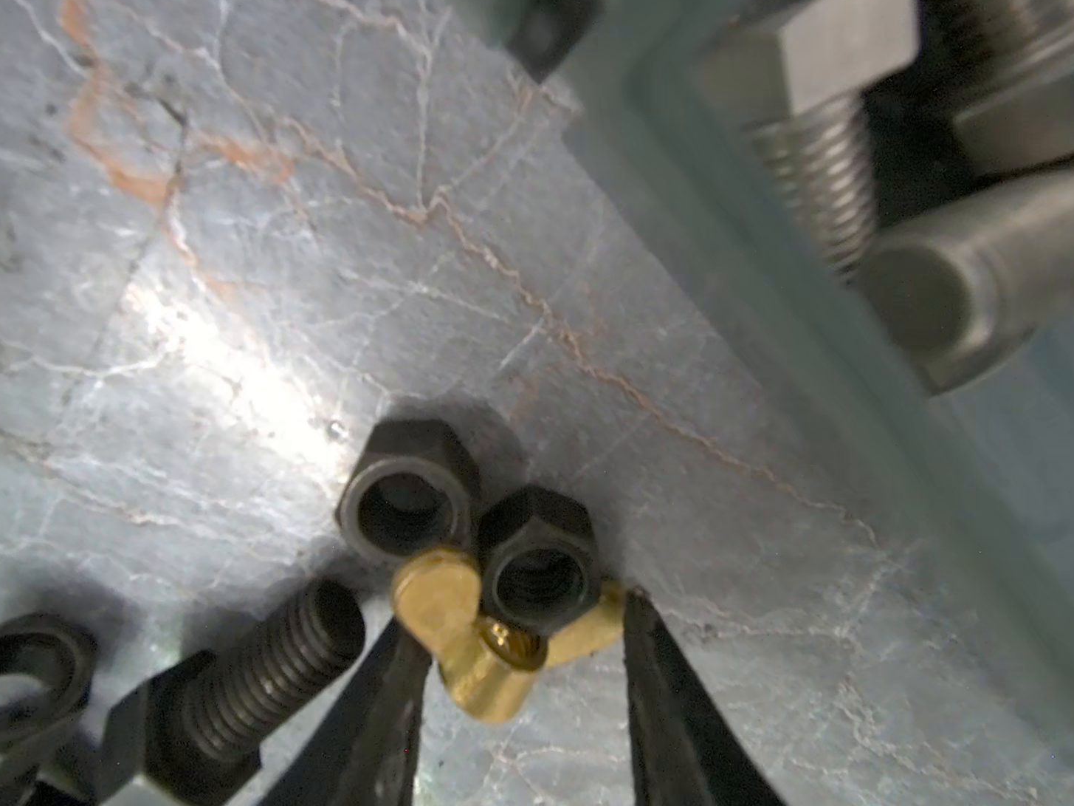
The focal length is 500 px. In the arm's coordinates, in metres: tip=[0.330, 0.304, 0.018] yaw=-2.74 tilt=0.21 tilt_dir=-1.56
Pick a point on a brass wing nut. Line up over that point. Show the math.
Brass wing nut: pixel (497, 648)
Going straight down, the gripper lands at: (538, 639)
Gap right in the picture ≈ -0.008 m
Gap up in the picture ≈ 0.005 m
Picture right, in the arm's axes = (cos(yaw), sin(yaw)) = (cos(-2.74), sin(-2.74)) = (-0.920, -0.391)
Picture up, in the arm's axes = (-sin(yaw), cos(yaw)) = (0.391, -0.920)
Move = gap right × picture right + gap up × picture up = -0.008 × (-0.920, -0.391) + 0.005 × (0.391, -0.920) = (0.009, -0.001) m
Target = tip + move = (0.330, 0.304) + (0.009, -0.001) = (0.339, 0.303) m
Distance to move = √(0.009² + (-0.001)²) = 0.009 m
Already lined up (within 0.02 m)? 0.009 < 0.02, so yes
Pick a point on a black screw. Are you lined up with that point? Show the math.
Black screw: pixel (248, 680)
Going straight down, the gripper lands at: (538, 639)
Gap right in the picture ≈ -0.049 m
Gap up in the picture ≈ 0.002 m
Picture right, in the arm's axes = (cos(yaw), sin(yaw)) = (cos(-2.74), sin(-2.74)) = (-0.920, -0.391)
Picture up, in the arm's axes = (-sin(yaw), cos(yaw)) = (0.391, -0.920)
Move = gap right × picture right + gap up × picture up = -0.049 × (-0.920, -0.391) + 0.002 × (0.391, -0.920) = (0.046, 0.017) m
Target = tip + move = (0.330, 0.304) + (0.046, 0.017) = (0.376, 0.321) m
Distance to move = √(0.046² + 0.017²) = 0.049 m
Lined up (within 0.02 m)? 0.049 ≥ 0.02, so no
